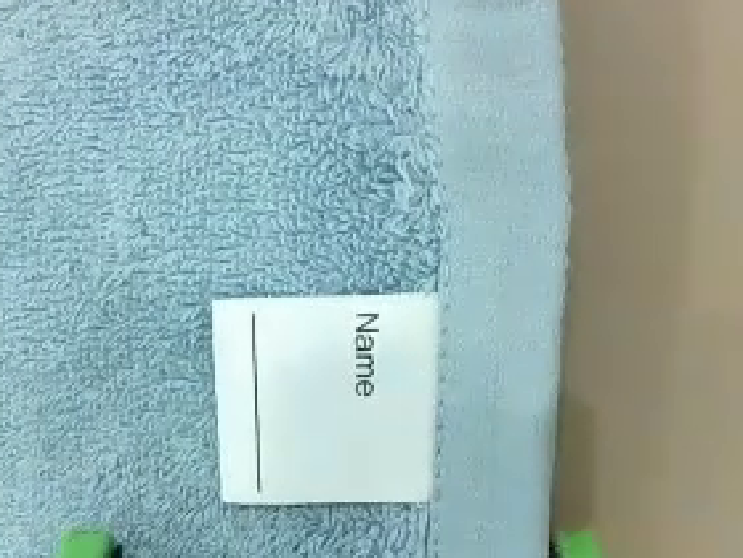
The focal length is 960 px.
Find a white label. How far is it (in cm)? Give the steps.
Pixel: (325, 397)
Opposite edges: (218, 398), (436, 398)
Apparent size = 436 - 218 = 218 px
Actual size ~ 3.3 cm
Depth = focal length * actual size / apparent size = 960 * 3.3 / 218 = 14.5 cm
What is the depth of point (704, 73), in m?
0.131
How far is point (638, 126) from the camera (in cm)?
13.4
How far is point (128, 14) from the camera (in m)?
0.140
